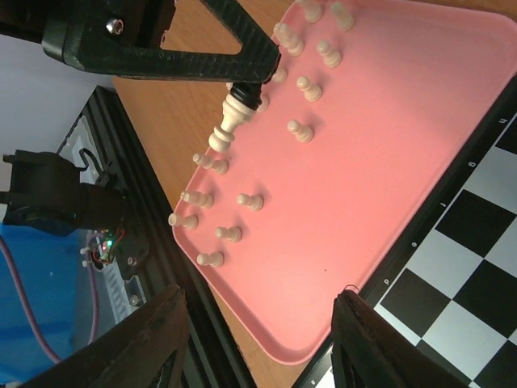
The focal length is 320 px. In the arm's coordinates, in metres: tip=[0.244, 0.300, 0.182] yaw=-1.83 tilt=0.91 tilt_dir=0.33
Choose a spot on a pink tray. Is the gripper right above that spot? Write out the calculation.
Pink tray: pixel (424, 69)
Where the gripper would land: (396, 292)
Error right in the image ≈ 0.036 m
Error up in the image ≈ 0.167 m
Image right, in the arm's axes = (cos(yaw), sin(yaw)) = (cos(-1.83), sin(-1.83)) = (-0.256, -0.967)
Image up, in the arm's axes = (-sin(yaw), cos(yaw)) = (0.967, -0.256)
Move = error right × image right + error up × image up = 0.036 × (-0.256, -0.967) + 0.167 × (0.967, -0.256) = (0.152, -0.078) m
Goal = tip + move = (0.244, 0.300) + (0.152, -0.078) = (0.396, 0.222) m
Distance to move = √(0.152² + (-0.078)²) = 0.171 m
Lined up (within 0.02 m)? 0.171 ≥ 0.02, so no
